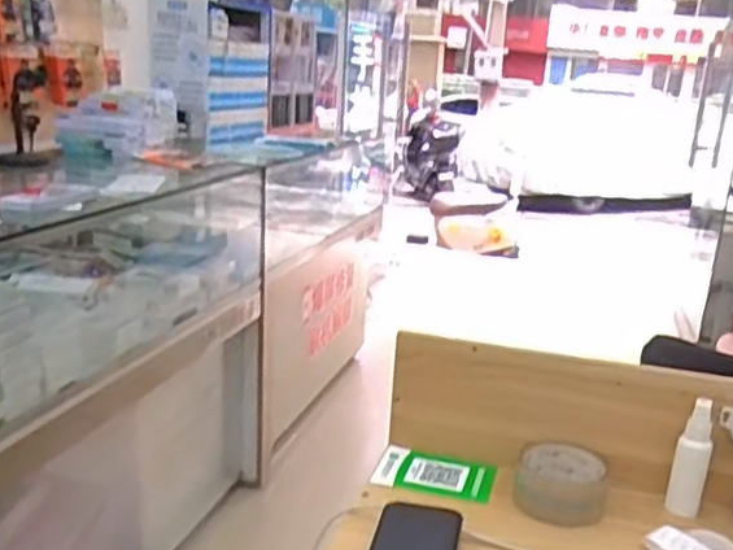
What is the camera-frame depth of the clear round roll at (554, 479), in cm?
76.9
